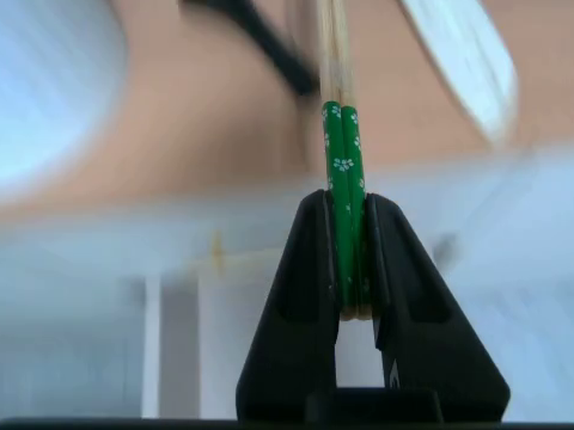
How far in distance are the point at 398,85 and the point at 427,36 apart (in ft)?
0.135

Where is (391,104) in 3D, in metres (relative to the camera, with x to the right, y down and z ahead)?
(0.068, -0.072, 0.248)

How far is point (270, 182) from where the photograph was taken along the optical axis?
0.782ft

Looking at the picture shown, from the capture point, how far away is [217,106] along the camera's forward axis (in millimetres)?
268

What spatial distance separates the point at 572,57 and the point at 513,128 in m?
0.076

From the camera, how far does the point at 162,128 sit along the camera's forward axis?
26.5 cm

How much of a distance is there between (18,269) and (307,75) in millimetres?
275

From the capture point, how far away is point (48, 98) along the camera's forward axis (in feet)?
0.727

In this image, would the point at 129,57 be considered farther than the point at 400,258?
Yes

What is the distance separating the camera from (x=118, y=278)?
38.5 cm

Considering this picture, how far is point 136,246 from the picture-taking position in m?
0.320

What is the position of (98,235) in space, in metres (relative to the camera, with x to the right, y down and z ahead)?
(-0.134, 0.015, 0.292)

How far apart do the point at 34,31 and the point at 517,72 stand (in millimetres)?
280

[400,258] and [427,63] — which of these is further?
[427,63]

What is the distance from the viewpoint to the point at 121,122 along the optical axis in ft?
0.887

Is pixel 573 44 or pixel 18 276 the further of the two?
pixel 18 276

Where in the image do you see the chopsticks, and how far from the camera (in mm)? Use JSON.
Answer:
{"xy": [341, 142], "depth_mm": 136}

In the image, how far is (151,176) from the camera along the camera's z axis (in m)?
0.250
